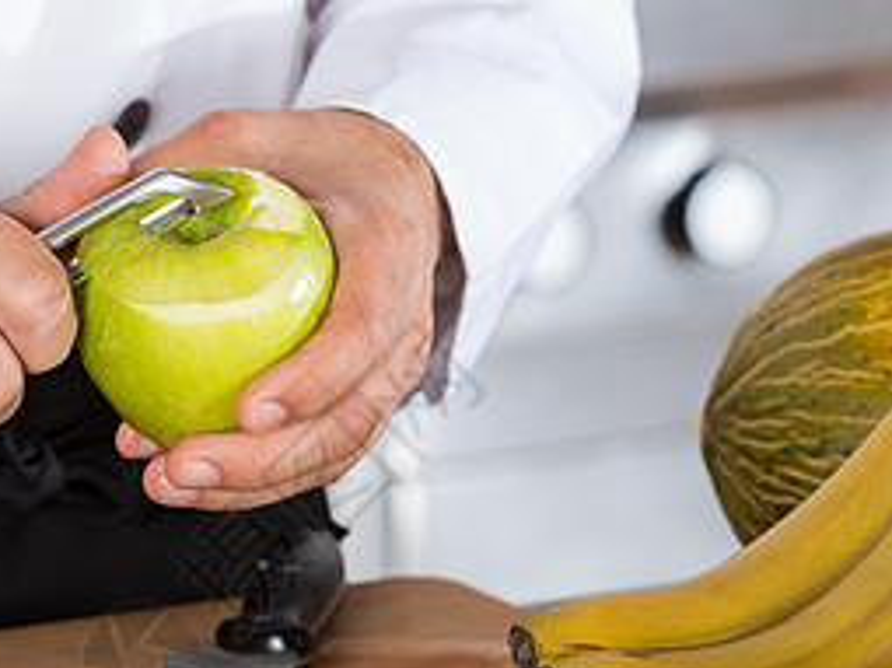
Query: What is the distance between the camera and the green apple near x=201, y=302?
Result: 85.1 centimeters.
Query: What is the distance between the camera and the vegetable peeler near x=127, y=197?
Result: 84.7 centimeters.
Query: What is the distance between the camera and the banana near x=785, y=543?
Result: 85.7 centimeters.
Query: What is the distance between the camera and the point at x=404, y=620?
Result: 98.0 centimeters.
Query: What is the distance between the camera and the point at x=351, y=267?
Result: 89.1 centimeters.
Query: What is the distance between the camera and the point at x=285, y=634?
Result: 91.5 centimeters.
